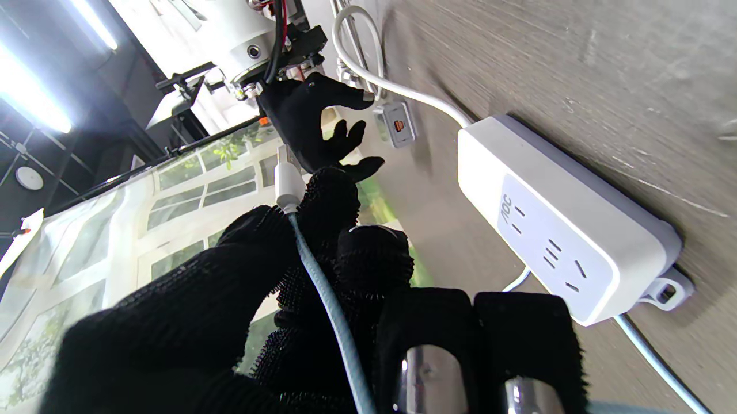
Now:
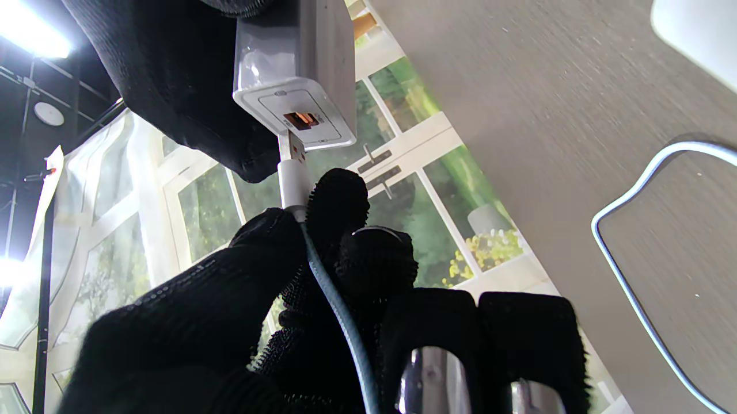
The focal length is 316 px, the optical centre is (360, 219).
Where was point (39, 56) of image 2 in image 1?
[40, 127]
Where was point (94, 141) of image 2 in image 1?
[79, 209]
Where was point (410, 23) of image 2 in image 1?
[376, 153]
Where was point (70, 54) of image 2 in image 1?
[71, 130]
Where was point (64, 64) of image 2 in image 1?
[62, 137]
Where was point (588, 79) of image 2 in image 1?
[467, 207]
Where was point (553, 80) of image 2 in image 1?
[453, 206]
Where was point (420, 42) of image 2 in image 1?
hidden
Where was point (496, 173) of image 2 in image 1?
[435, 271]
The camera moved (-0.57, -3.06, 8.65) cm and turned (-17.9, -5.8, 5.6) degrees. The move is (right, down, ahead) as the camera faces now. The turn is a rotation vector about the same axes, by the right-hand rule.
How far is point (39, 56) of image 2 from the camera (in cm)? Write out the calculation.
Match in image 1: (40, 127)
Lens distortion: too large to triangulate
Depth ≈ 179.3 cm
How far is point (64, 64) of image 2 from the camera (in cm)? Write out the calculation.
Match in image 1: (62, 137)
Lens distortion: small
Without the rotation = (62, 137) rotated by (17.9, 5.8, -5.6) degrees = (76, 63)
Disparity in x = 76 − 64 = 12 px
Pixels from centre = 76 − 360 = -284 px
Depth = (focal length × move right − pixels from centre × move ahead) / disparity = (316 × (-0.57) − (-284) × 8.65) / 12 = (-180.12 − (-2456.6)) / 12 = 2276.48 / 12 = 189.7 cm
